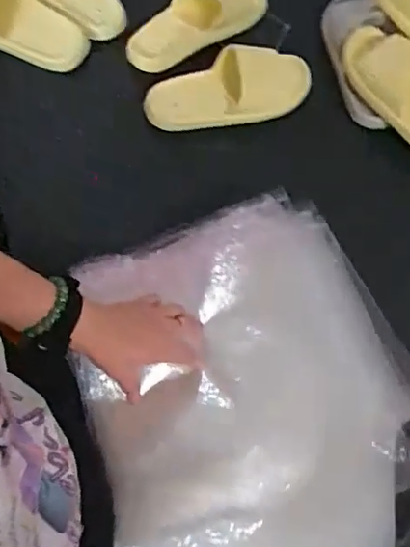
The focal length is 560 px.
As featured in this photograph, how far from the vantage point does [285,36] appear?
3.027ft

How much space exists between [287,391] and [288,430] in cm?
4.5

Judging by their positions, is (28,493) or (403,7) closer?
(28,493)

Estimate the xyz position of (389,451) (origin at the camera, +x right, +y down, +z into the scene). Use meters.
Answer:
(0.195, 0.188, 0.590)

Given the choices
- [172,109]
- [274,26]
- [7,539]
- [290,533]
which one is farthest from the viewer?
[274,26]

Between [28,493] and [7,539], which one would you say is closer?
[7,539]

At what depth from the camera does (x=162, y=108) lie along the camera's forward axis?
83.3cm

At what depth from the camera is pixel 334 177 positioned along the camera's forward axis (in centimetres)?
86.2

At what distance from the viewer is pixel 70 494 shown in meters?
0.391

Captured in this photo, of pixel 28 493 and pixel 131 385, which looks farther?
pixel 131 385

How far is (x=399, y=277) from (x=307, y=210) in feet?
0.631

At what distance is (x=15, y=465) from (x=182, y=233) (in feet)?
1.460

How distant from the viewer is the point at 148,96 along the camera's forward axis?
82.5 centimetres

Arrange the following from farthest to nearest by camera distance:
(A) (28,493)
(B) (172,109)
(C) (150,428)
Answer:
(B) (172,109) → (C) (150,428) → (A) (28,493)

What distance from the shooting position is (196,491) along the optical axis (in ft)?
2.005

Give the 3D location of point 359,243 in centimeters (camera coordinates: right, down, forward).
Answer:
(22.8, -4.4, 83.1)

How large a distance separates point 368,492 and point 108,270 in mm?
398

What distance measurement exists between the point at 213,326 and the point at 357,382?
181 millimetres

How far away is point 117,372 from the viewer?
0.622 m

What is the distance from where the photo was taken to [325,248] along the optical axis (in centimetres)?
72.3

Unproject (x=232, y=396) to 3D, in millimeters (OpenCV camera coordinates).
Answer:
(33, 144, 656)

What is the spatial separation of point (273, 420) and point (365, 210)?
1.197 ft

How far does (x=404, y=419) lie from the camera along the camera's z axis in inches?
23.91
